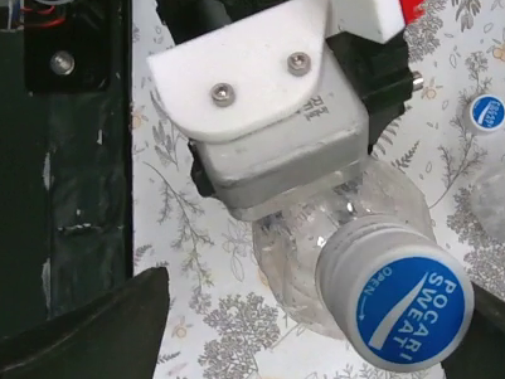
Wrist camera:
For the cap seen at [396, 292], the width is 2.7 centimetres.
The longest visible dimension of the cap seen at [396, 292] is 3.8 centimetres.
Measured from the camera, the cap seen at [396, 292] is 10.4 centimetres away.
